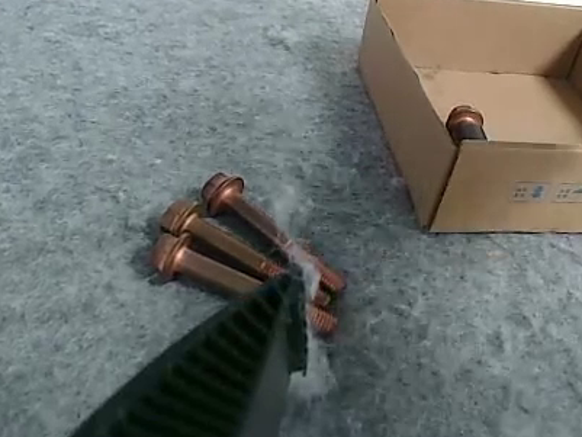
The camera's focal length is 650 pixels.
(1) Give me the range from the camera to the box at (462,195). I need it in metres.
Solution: 0.286
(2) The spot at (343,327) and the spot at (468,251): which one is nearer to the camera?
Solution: spot at (343,327)
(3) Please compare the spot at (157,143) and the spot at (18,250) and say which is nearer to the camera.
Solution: spot at (18,250)
